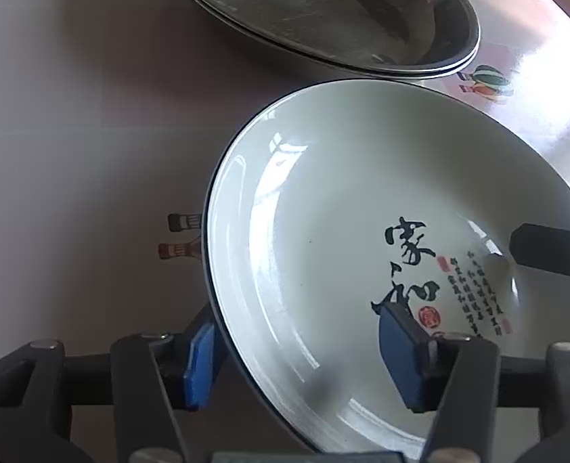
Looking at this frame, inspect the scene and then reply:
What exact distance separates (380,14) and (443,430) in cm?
30.4

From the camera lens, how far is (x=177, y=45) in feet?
0.816

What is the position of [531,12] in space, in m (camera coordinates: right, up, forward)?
(0.244, 0.215, 0.424)

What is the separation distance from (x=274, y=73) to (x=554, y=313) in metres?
0.179

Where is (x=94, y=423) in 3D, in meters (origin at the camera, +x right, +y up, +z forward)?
(-0.059, -0.060, 0.141)

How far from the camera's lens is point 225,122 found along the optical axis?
0.749 ft

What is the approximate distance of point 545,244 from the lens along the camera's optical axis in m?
0.194

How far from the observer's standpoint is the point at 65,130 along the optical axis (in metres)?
0.200

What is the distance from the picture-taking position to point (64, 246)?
173 mm

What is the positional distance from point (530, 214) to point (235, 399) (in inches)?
6.07

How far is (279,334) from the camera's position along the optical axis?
0.162 metres

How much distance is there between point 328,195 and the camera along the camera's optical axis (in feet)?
0.658

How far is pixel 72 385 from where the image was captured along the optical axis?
88 millimetres

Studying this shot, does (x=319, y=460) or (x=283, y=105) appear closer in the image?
(x=319, y=460)

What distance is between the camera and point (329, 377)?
16.1cm

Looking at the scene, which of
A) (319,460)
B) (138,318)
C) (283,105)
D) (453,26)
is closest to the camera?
(319,460)

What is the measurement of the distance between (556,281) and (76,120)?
22.2 cm

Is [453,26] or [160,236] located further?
[453,26]

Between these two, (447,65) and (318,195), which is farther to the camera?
(447,65)

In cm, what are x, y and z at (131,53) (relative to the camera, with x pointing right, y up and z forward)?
(-7.8, 8.9, 23.6)

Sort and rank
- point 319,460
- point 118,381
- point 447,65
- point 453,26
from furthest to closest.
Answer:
point 453,26 → point 447,65 → point 118,381 → point 319,460

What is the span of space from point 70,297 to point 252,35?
0.452ft

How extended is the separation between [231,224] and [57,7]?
0.184m
